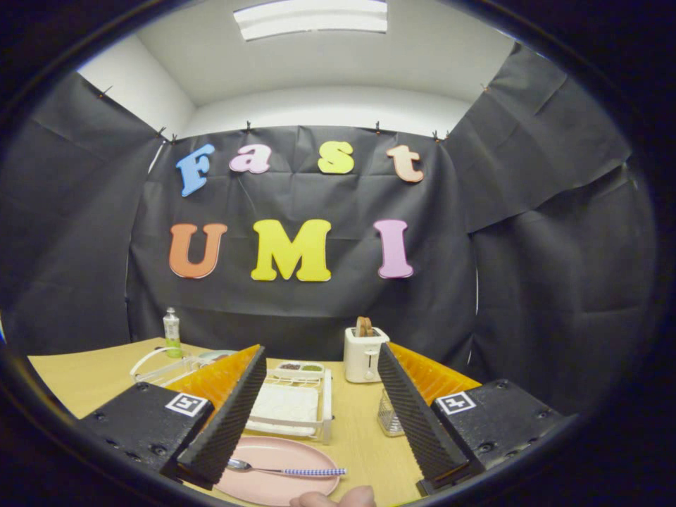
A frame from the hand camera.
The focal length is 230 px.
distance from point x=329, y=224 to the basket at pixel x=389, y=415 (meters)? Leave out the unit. 0.865
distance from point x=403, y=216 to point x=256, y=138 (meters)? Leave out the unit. 0.952
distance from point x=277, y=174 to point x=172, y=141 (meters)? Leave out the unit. 0.872
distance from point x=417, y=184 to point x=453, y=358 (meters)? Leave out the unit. 1.029
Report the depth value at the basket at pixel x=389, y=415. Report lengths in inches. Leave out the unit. 11.4
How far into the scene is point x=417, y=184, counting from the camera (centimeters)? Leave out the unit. 110.3
